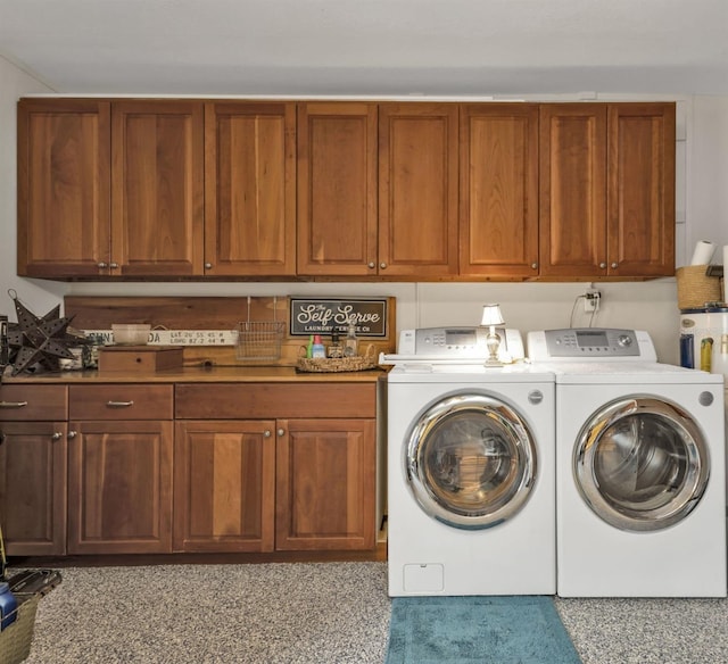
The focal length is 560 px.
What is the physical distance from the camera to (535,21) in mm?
2346

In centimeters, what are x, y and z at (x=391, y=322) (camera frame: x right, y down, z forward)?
(16, -5, 313)

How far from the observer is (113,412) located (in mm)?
2479

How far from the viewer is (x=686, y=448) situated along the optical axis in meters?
2.23

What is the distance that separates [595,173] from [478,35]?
2.92ft

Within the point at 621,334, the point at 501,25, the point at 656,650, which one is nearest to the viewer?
the point at 656,650

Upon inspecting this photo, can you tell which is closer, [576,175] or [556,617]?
[556,617]

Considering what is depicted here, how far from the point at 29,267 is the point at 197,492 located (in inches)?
56.0

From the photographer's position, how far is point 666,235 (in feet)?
9.12

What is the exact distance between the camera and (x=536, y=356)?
9.32ft

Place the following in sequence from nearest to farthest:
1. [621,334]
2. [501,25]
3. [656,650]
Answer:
[656,650]
[501,25]
[621,334]

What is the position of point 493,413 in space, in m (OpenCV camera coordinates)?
(0.52, 0.33, 2.25)

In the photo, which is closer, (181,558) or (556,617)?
(556,617)

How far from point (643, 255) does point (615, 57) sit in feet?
3.14

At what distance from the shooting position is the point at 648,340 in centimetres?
285

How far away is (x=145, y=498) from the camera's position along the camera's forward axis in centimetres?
247

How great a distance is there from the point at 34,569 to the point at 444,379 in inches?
78.5

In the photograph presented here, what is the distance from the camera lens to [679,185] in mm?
3135

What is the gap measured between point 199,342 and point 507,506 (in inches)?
72.5

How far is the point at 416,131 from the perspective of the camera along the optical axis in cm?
280

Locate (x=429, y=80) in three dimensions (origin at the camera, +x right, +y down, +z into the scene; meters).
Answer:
(0.34, -1.31, 2.91)

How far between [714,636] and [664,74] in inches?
101
